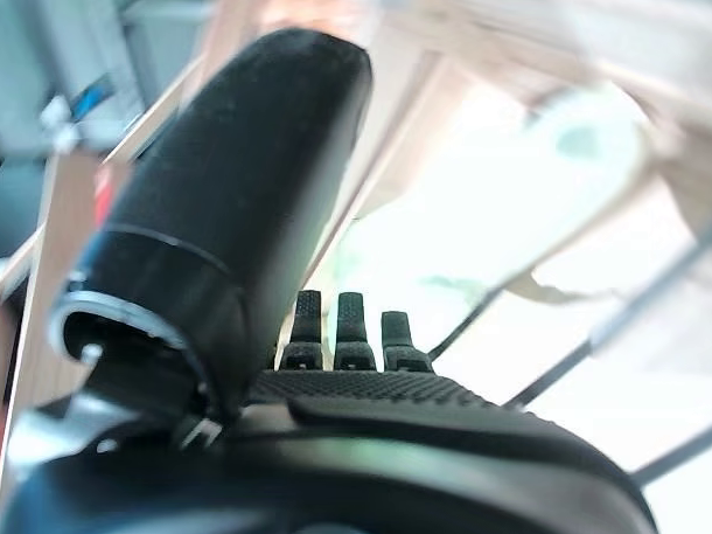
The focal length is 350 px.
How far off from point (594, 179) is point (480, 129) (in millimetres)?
124

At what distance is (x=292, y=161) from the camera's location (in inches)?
2.74

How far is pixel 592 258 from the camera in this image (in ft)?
0.907

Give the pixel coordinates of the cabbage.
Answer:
(525, 186)

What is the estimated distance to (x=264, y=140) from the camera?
6.7 centimetres

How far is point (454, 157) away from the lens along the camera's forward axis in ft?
1.190

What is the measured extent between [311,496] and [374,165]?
1.119ft

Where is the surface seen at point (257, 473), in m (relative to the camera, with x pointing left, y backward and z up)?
(0.014, -0.047, -0.028)

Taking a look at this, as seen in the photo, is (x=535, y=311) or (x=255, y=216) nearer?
(x=255, y=216)

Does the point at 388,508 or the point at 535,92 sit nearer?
the point at 388,508

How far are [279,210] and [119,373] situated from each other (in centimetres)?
3.7

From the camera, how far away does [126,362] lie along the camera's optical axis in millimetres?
51

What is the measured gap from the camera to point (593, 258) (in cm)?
27.6

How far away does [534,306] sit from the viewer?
302 millimetres

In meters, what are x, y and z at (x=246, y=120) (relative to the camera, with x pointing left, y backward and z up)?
(0.022, -0.067, 0.029)

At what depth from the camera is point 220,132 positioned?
6.5cm

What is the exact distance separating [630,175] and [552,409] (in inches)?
6.89

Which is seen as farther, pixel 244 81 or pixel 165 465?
pixel 244 81
